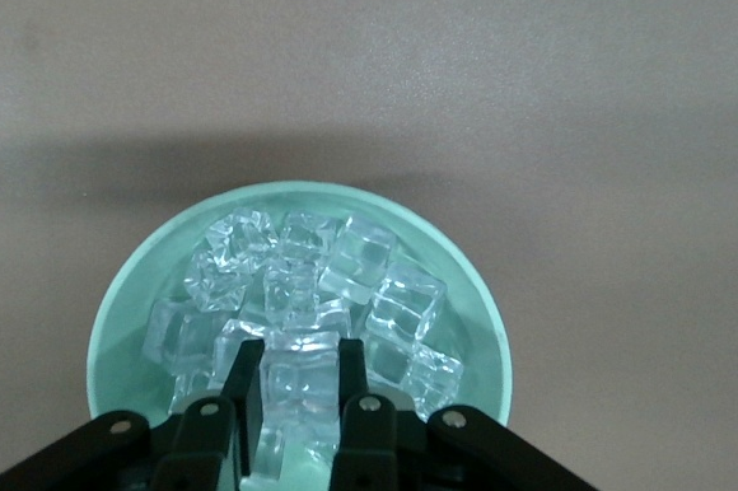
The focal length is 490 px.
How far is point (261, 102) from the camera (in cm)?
19.6
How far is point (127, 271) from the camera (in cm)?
15.2
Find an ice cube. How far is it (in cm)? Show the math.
Location: (354, 270)
Edges: (331, 249), (385, 271)
Size in pixels = √((385 - 331)² + (271 - 249)²) = 58 px
Physical size ≈ 2.1 cm
Distance = focal length · physical size / size in pixels = 490 · 2.1 / 58 = 17.7 cm
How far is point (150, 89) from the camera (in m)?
0.196
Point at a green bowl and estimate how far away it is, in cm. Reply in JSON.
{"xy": [467, 332], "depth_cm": 17.2}
